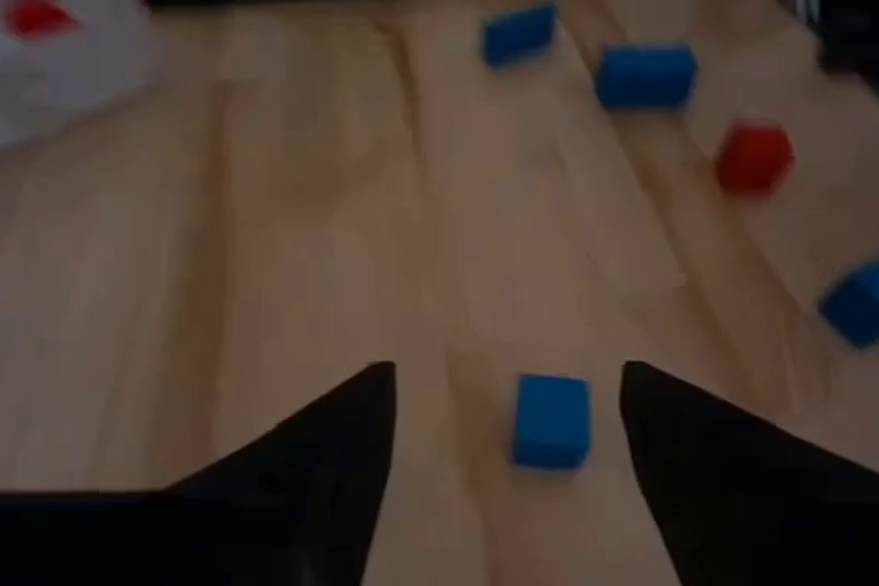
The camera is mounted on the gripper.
1. Across and up/down, how far is the small blue block from where the TCP is pointing? Report lengths in centimeters. Say it as you would aloud.
Two centimetres right and six centimetres down
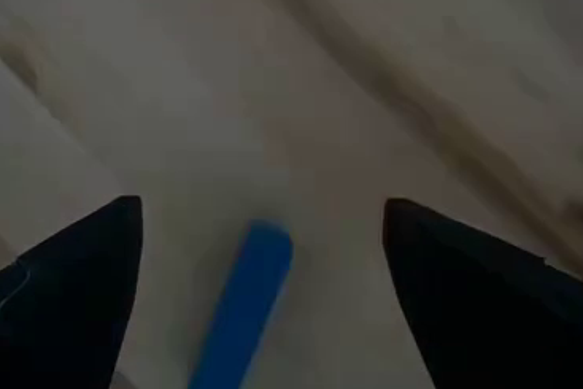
2. Across and up/down, how far is the blue bar from where the TCP is pointing? Report lengths in centimeters. Say it as you would aloud.
Zero centimetres left and six centimetres down
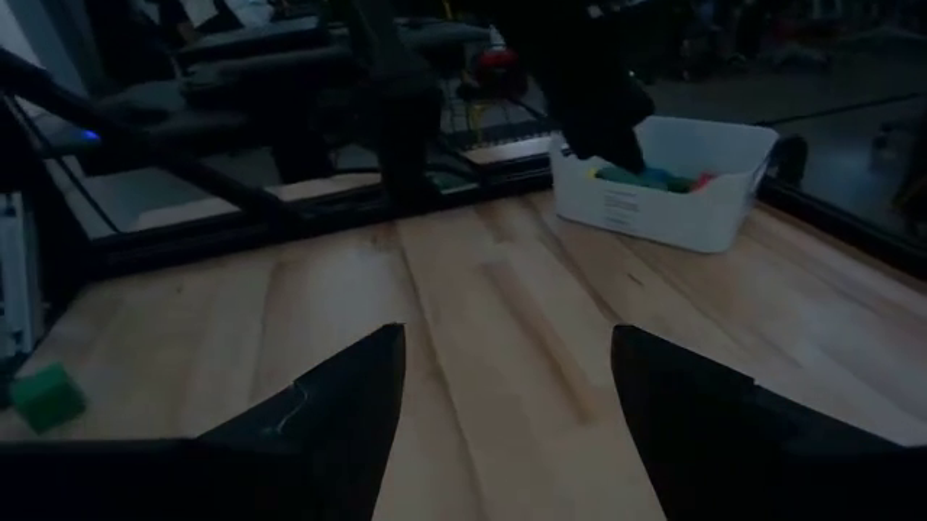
3. Across and up/down, how far is the green cube from where the TCP is pointing? Report lengths in centimeters. Say it as you would aloud.
Thirty centimetres left and fourteen centimetres down
